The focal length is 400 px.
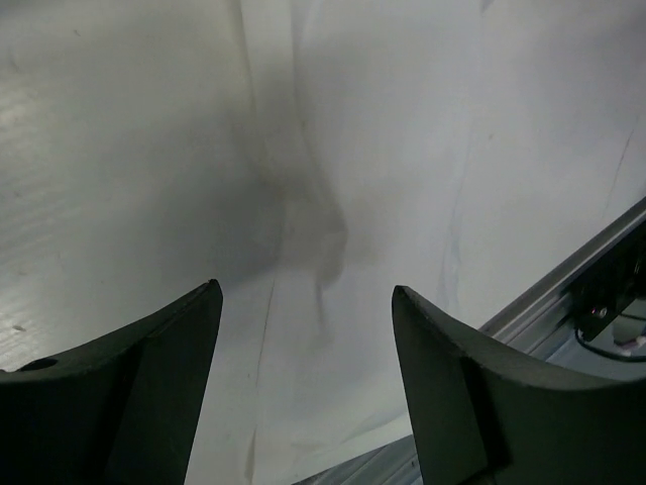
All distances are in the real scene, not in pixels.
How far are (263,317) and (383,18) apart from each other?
17.6cm

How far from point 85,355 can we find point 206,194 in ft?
0.389

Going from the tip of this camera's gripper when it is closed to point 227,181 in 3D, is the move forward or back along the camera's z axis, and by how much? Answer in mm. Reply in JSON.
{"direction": "forward", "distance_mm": 44}

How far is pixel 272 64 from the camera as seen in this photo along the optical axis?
19.1 cm

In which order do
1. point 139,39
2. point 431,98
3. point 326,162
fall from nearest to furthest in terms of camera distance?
point 139,39 < point 326,162 < point 431,98

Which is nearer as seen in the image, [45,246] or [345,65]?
[45,246]

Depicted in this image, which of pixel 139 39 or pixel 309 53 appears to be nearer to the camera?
pixel 139 39

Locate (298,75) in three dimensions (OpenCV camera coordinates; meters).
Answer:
(-0.012, -0.086, 0.198)

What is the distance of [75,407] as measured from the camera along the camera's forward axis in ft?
0.208

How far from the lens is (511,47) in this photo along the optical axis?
263mm

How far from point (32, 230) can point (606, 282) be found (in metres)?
0.441

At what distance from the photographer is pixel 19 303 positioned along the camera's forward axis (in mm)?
164

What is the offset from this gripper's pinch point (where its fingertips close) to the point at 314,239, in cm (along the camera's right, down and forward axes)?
(0.2, -2.1, 7.4)

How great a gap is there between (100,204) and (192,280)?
0.054 meters

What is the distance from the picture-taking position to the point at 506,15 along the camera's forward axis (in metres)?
0.255

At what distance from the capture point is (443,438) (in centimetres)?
8.9

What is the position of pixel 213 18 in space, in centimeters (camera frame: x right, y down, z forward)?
(-4.8, -10.1, 17.4)

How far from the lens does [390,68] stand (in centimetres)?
22.2

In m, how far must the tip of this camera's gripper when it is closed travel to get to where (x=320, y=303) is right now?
0.087

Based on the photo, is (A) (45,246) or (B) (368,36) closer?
(A) (45,246)

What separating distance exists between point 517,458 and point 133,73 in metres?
0.184

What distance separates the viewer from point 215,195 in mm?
192

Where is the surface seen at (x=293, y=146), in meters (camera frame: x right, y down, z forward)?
(-0.015, -0.051, 0.205)

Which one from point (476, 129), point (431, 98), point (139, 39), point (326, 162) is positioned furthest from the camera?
point (476, 129)

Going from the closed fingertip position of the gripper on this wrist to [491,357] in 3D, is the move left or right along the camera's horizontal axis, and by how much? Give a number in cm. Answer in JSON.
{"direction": "right", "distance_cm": 4.1}

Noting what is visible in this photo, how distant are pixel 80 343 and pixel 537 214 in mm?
323

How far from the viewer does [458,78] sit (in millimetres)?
248
